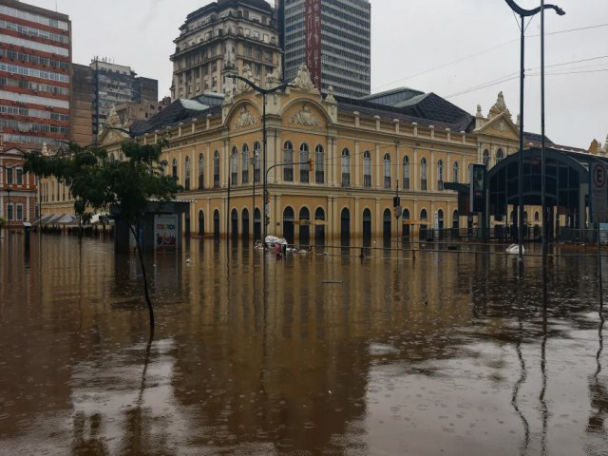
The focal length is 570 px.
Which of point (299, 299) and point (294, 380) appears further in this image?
point (299, 299)

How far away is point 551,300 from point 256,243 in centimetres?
3372

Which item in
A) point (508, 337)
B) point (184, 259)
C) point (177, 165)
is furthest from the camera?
point (177, 165)

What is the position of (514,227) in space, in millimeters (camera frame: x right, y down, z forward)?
(21621, -49, 58406)

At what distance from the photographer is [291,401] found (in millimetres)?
7680

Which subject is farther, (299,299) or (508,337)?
(299,299)

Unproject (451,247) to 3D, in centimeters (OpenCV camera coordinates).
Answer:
(1183, 156, 4553)

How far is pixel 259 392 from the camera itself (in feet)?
26.3

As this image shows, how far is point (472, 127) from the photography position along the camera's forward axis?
79188mm

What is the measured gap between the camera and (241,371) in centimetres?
908

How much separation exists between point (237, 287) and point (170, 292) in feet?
7.61

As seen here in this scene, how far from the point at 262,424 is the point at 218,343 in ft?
14.5

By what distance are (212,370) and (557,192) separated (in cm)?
4878

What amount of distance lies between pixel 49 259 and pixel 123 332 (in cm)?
2321

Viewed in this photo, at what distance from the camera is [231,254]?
37.8 m

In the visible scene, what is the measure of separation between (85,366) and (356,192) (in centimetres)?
5609

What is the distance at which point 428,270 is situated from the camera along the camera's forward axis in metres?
26.8

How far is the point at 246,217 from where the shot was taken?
60312mm

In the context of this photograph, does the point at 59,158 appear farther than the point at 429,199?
No

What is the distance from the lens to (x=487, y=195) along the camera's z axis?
177 ft

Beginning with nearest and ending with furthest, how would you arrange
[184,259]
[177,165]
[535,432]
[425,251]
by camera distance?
[535,432] → [184,259] → [425,251] → [177,165]

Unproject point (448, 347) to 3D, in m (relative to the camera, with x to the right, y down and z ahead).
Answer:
(2.76, 2.27, 10.81)

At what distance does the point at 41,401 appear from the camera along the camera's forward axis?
25.2 ft
